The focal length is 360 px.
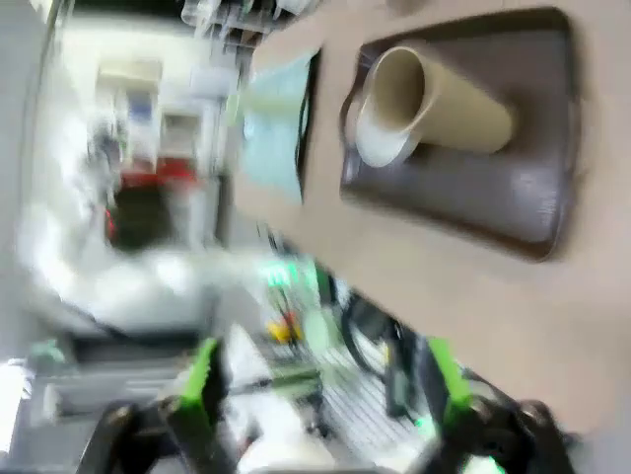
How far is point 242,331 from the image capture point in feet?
4.581

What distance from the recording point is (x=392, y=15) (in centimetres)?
50.3

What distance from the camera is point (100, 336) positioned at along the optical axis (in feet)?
13.264

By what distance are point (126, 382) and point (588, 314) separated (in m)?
4.331

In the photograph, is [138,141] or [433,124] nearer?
[433,124]

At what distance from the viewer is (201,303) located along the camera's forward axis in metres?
4.469

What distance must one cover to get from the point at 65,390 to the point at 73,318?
111.4cm

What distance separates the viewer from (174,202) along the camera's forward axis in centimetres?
421.6

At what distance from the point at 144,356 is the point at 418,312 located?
4.938m

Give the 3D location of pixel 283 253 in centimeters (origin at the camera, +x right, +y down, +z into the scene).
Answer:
(-11.6, 2.4, 111.5)

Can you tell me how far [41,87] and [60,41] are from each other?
54.8cm

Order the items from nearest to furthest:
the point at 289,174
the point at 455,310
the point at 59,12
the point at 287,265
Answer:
1. the point at 455,310
2. the point at 289,174
3. the point at 287,265
4. the point at 59,12

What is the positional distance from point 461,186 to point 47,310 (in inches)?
195.18

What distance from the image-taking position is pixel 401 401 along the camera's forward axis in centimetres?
66.6

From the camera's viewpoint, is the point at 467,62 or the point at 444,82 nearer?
the point at 444,82

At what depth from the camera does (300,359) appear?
1.057 meters

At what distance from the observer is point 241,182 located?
1128 millimetres

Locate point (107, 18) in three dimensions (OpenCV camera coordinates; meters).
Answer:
(-2.323, -2.480, 2.846)

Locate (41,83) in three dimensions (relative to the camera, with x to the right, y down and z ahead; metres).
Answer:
(-2.912, -1.692, 2.638)

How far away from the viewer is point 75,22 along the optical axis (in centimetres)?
265.5

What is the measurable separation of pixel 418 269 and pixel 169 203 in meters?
4.241

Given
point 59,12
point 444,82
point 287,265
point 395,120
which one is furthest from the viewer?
point 59,12

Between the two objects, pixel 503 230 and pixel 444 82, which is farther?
pixel 503 230
